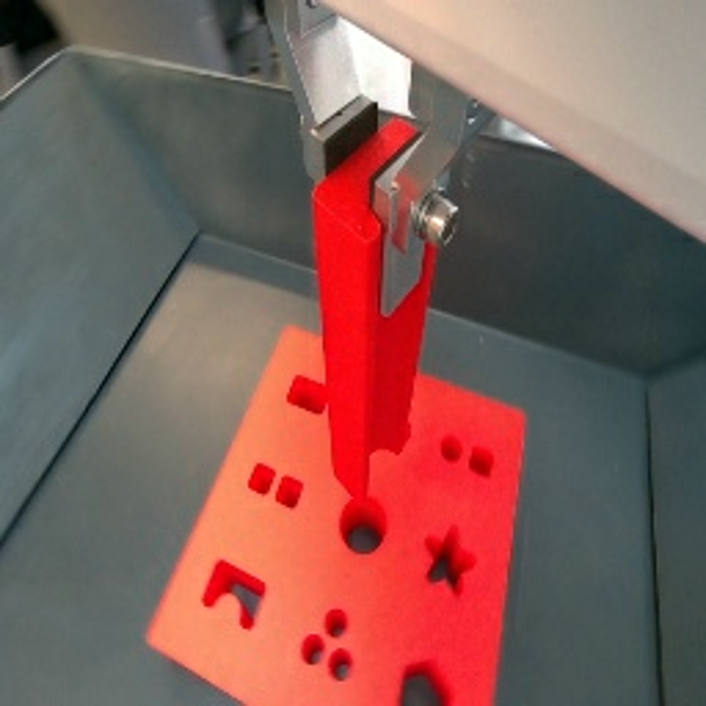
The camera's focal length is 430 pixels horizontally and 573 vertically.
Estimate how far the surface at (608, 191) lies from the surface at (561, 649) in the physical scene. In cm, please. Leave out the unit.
28.6

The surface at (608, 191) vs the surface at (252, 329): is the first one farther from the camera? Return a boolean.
False

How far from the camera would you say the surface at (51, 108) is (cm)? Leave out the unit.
45.7

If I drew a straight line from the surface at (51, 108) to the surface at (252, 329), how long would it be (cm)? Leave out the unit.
27.7

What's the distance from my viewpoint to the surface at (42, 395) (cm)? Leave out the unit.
41.3

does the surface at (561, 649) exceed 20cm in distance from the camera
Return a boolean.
True

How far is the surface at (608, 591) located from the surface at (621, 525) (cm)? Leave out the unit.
4.9

